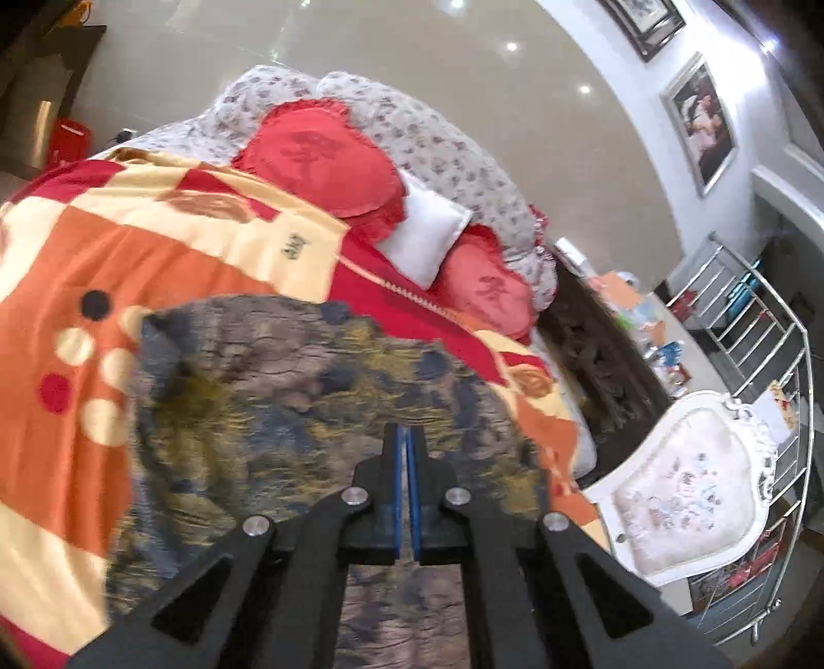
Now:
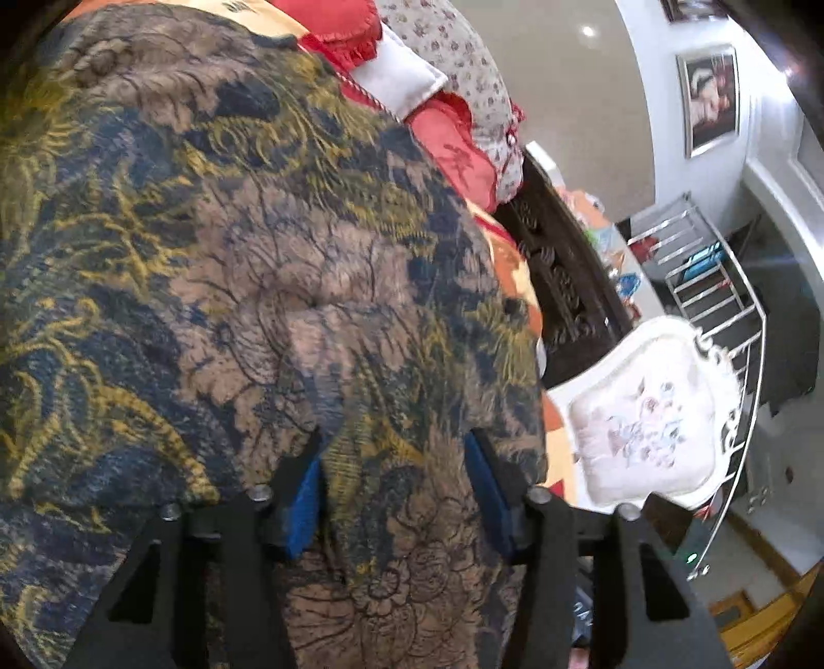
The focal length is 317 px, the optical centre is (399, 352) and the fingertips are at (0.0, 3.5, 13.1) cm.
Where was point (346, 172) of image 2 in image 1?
[401, 410]
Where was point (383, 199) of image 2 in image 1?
[424, 420]
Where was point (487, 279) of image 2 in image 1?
[503, 442]
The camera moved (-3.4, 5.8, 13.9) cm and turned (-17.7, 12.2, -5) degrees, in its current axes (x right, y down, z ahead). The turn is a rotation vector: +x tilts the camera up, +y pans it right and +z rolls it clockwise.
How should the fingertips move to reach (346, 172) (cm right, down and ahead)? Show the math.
Same point in image 1: (401, 410)
Lens distortion: too large to triangulate
Estimated depth ~ 14.9 cm
Right of the camera ~ -2.8 cm
Down from the camera ~ -9.7 cm
Offset = (right, down, depth) - fingertips = (-2.8, -9.7, 14.9) - (0.0, 3.5, 13.1) = (-2.8, -13.2, 1.8) cm
If I closed now, would that point be between the fingertips? no
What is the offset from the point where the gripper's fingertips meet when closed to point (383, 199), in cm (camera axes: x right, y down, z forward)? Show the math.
Same point in image 1: (424, 420)
Lens distortion: too large to triangulate
Estimated depth ~ 16.7 cm
Right of the camera ~ -0.9 cm
Down from the camera ~ -8.8 cm
Offset = (right, down, depth) - fingertips = (-0.9, -8.8, 16.7) - (0.0, 3.5, 13.1) = (-0.9, -12.3, 3.6) cm
If I closed now, would that point be between the fingertips? no
